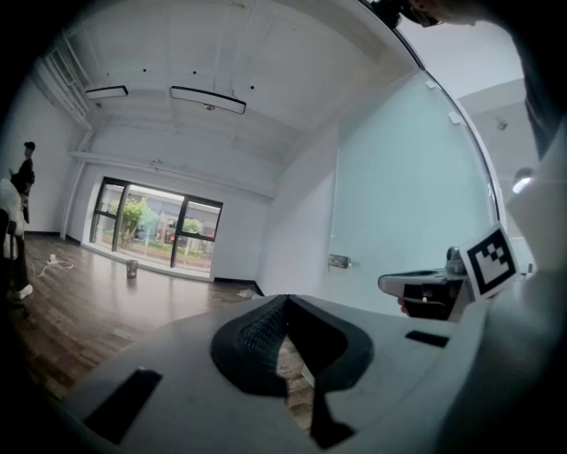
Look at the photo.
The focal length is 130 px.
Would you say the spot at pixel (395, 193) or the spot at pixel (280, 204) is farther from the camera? The spot at pixel (280, 204)
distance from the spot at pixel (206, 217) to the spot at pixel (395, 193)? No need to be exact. Approximately 11 feet
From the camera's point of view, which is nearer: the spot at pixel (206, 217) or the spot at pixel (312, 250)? The spot at pixel (312, 250)
